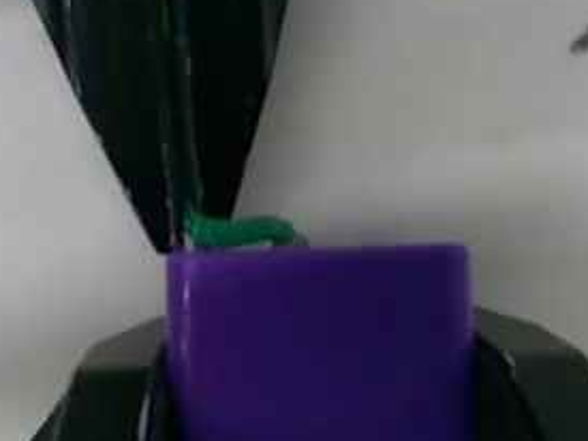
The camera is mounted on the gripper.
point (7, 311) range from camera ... 0.098 m
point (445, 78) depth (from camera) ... 0.110 m
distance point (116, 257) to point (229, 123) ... 0.022 m
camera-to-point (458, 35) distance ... 0.112 m
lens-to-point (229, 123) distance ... 0.091 m
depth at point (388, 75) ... 0.108 m
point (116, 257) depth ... 0.098 m
